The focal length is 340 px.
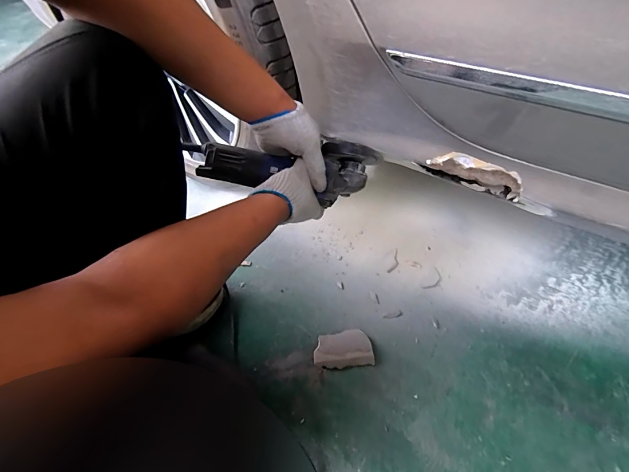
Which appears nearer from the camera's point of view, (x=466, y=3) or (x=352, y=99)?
(x=466, y=3)

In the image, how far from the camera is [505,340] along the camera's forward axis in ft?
1.935

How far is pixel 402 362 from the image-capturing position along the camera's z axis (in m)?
0.574

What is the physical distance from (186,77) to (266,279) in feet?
1.380

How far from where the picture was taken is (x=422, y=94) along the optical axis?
0.434m

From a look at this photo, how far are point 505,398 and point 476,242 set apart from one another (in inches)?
13.10

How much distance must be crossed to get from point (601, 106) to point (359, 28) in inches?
10.87

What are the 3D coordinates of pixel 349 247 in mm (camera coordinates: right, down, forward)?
(80, 27, 760)

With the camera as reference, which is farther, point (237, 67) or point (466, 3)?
point (237, 67)

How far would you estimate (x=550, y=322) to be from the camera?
609 mm

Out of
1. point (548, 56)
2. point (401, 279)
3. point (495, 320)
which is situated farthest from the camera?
point (401, 279)

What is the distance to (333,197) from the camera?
1.756 ft

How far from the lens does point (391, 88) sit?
0.453 metres

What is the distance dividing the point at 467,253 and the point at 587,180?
34.7cm

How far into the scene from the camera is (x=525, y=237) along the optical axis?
2.446ft

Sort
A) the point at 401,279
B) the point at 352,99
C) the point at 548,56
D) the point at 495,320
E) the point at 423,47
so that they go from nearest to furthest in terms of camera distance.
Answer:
the point at 548,56, the point at 423,47, the point at 352,99, the point at 495,320, the point at 401,279

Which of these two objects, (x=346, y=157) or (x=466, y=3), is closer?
(x=466, y=3)

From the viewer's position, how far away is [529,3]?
1.040 feet

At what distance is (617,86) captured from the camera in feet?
1.010

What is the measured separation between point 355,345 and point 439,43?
18.36 inches

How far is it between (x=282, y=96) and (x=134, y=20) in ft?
0.600

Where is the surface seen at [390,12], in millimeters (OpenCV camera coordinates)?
(88, -260, 390)

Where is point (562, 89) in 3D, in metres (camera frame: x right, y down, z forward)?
(0.246, -0.145, 0.333)
